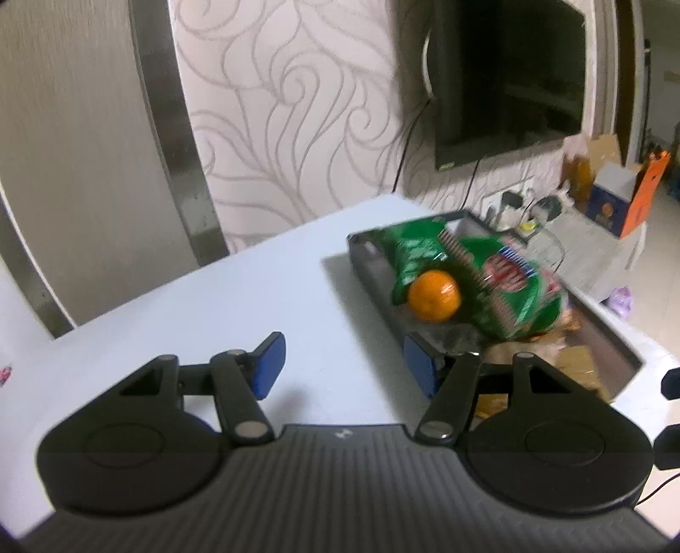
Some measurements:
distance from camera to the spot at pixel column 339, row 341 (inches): 11.0
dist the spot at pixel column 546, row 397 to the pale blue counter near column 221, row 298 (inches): 13.6
